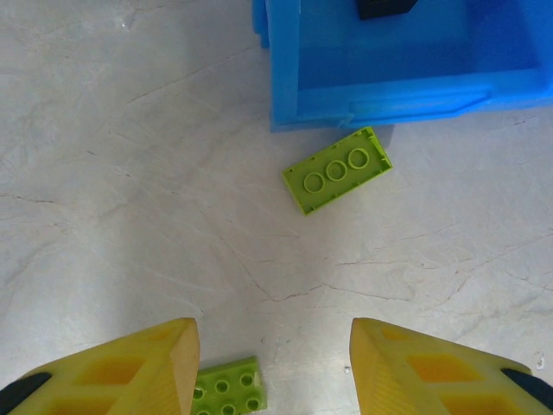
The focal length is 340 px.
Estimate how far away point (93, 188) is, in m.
0.22
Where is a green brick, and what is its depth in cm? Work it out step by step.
Location: (340, 168)
Opposite edges: (292, 194), (380, 146)
Span in pixels = √((380 − 292)² + (194 − 146)²) = 100 px
Actual span ≈ 6.4 cm
Distance from the camera = focal length × actual span ÷ span in pixels = 340 × 6.4 ÷ 100 = 21.8 cm
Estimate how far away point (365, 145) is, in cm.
21.7
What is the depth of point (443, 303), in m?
0.23
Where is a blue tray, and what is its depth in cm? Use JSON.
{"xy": [450, 58], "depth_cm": 22.2}
